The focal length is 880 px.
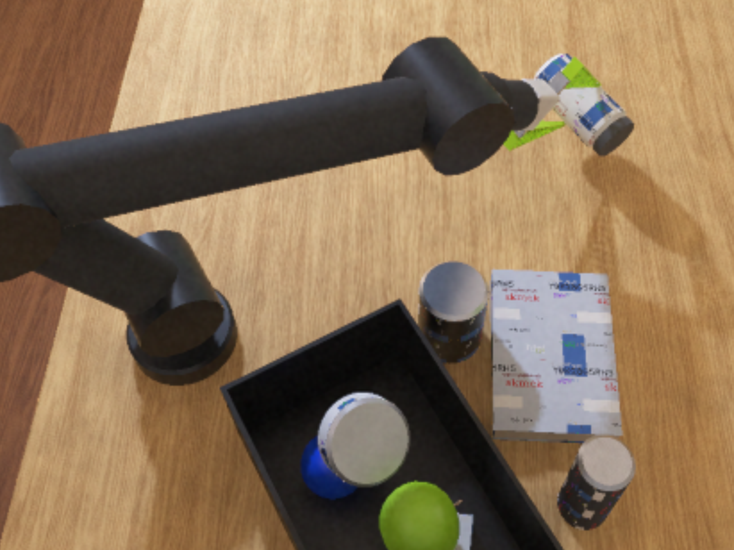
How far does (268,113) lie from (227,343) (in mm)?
328

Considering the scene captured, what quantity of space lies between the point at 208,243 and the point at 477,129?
438mm

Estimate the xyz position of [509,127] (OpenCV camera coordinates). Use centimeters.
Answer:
(13.4, -13.8, 81.3)

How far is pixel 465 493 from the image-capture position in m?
0.92

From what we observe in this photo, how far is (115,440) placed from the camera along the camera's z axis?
0.97 meters

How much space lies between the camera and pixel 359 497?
92.6 centimetres

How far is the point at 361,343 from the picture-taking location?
93.7cm

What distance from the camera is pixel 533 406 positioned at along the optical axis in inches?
37.13

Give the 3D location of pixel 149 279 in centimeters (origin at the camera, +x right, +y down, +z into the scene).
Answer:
(-20.8, 0.4, 86.1)

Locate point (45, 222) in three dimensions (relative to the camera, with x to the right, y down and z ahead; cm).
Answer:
(-24.8, -4.1, 70.0)

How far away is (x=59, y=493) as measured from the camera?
3.097 ft

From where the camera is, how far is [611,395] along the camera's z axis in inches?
37.24

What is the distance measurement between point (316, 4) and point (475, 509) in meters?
0.79

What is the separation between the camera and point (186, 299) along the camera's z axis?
2.910ft

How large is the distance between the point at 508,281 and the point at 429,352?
0.19m

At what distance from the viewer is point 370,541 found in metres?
0.90
